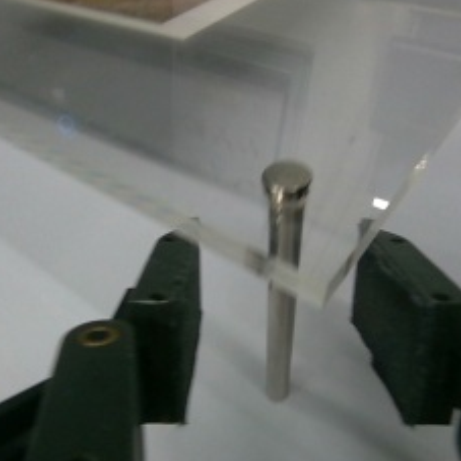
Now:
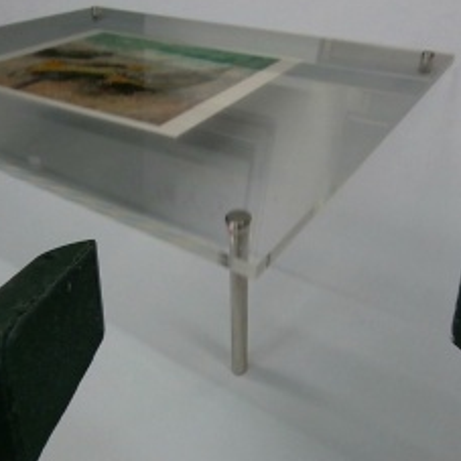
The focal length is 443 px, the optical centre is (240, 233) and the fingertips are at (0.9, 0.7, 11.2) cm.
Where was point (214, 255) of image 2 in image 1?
[240, 252]
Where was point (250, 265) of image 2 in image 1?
[302, 278]
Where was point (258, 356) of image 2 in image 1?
[303, 379]
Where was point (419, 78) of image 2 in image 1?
out of view
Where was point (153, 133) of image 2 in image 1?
[153, 34]
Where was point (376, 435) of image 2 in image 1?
out of view
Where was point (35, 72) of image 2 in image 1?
out of view
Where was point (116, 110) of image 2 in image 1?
[103, 4]
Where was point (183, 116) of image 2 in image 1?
[197, 11]
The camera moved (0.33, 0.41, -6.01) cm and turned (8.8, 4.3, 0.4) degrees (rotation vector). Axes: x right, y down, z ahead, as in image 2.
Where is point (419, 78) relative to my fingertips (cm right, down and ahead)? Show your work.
Match in image 1: out of view, so can't triangulate
Estimated depth ~ 26.8 cm
Right of the camera = (x - centre x) * depth / focal length = (419 - 240) * 26.8 / 443 = 10.8 cm
Down from the camera = (y - centre y) * depth / focal length = (78 - 233) * 26.8 / 443 = -9.4 cm
Offset = (right, down, depth) - fingertips = (10.8, -9.4, 26.8) - (0.9, 0.7, 11.2) = (9.9, -10.1, 15.6) cm
Between the fingers? no
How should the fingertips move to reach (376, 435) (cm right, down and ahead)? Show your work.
Match in image 1: out of view, so can't triangulate
Estimated depth ~ 14.7 cm
Right of the camera = (x - centre x) * depth / focal length = (376 - 240) * 14.7 / 443 = 4.5 cm
Down from the camera = (y - centre y) * depth / focal length = (435 - 233) * 14.7 / 443 = 6.7 cm
Offset = (right, down, depth) - fingertips = (4.5, 6.7, 14.7) - (0.9, 0.7, 11.2) = (3.6, 6.0, 3.5) cm
Between the fingers? no
